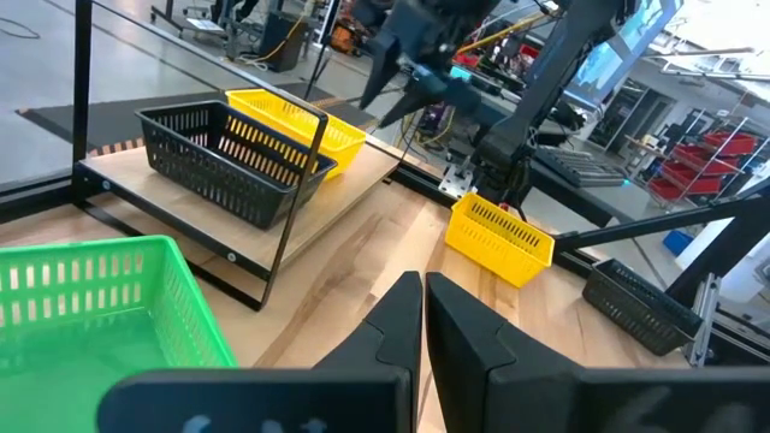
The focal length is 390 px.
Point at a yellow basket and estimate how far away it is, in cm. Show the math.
Position in the image: (503, 244)
Edge pixels: (451, 215), (545, 268)
Span in the image = √((545 - 451)² + (268 - 215)²) = 108 px
Actual span ≈ 14.3 cm
Depth = focal length · actual span / span in the image = 390 · 14.3 / 108 = 51.6 cm
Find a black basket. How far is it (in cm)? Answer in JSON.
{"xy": [238, 182], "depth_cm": 33.1}
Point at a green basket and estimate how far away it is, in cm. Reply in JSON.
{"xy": [108, 318], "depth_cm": 27.4}
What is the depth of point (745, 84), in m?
3.759
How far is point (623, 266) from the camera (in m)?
0.666
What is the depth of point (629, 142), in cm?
424.2
